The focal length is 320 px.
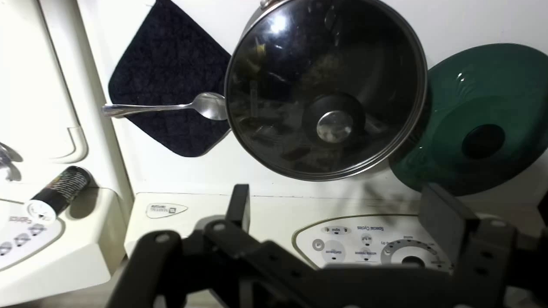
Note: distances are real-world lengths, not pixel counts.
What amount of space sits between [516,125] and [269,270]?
0.483 meters

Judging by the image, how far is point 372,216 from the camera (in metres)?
0.512

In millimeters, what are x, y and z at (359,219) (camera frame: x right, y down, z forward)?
(136, 105, 509)

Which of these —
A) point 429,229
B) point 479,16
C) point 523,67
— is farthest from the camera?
point 523,67

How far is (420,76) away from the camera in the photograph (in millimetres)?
287

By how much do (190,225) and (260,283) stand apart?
42.9 centimetres

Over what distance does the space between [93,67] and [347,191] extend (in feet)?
1.327

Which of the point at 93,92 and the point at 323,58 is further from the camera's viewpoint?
the point at 93,92

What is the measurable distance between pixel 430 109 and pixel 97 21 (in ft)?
1.403

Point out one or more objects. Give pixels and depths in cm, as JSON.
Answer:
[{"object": "green disc", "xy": [479, 111], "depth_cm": 42.0}, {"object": "control panel", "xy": [350, 239], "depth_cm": 48.9}]

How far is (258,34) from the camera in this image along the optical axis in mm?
272

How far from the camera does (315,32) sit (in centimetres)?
26.9

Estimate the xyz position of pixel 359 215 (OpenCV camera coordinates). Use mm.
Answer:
(137, 100, 513)

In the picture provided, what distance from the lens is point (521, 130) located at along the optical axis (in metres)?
0.435

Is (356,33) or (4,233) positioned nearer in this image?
(356,33)

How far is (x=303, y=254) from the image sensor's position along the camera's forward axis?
18.75 inches

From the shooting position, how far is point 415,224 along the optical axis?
19.77 inches

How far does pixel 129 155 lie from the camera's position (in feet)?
1.593
